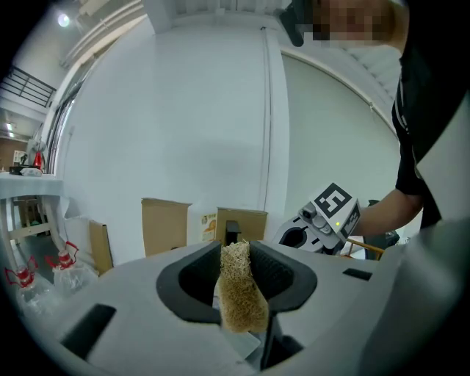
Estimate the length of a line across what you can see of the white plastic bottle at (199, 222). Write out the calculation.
True span ≈ 10.1 cm
Opposite edges: (187, 222), (216, 223)
Span in the image = sqrt((216 - 187)^2 + (223 - 222)^2) = 29 px
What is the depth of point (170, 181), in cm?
48.6
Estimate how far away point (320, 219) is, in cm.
16.0
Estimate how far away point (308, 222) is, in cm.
18.6
